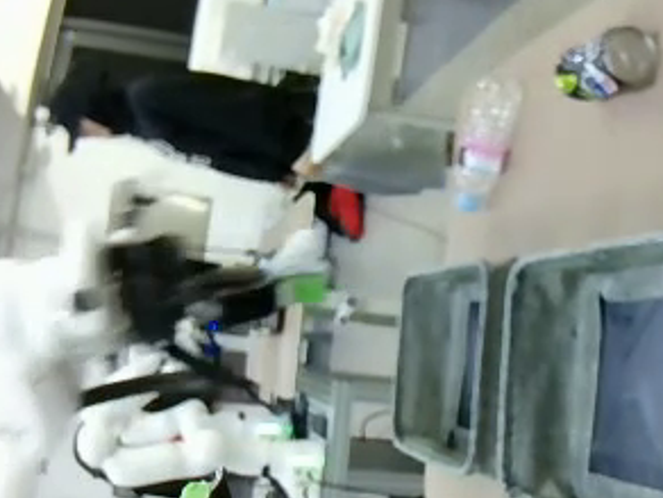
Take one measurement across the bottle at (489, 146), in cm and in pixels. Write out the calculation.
True size ≈ 6.7 cm
Edges: (456, 138), (509, 151)
Apparent size = sqrt((509 - 456)^2 + (151 - 138)^2) = 55 px
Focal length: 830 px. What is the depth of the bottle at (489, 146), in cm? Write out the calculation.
Depth = focal length * true size / apparent size = 830 * 6.7 / 55 = 101.1 cm
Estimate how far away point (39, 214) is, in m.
5.770
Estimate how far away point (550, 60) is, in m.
0.928
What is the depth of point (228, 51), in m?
5.038
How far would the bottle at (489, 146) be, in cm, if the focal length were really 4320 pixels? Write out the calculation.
Depth = focal length * true size / apparent size = 4320 * 6.7 / 55 = 526.3 cm
